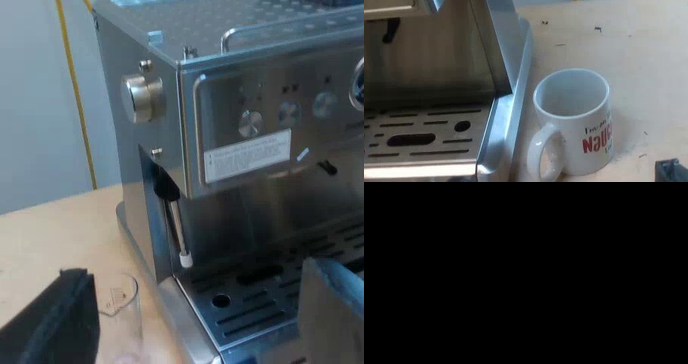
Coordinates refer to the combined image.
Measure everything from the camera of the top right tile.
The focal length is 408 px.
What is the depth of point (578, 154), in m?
0.442
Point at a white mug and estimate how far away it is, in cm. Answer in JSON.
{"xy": [573, 123], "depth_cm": 40.8}
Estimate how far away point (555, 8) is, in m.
0.760
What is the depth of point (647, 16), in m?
0.695
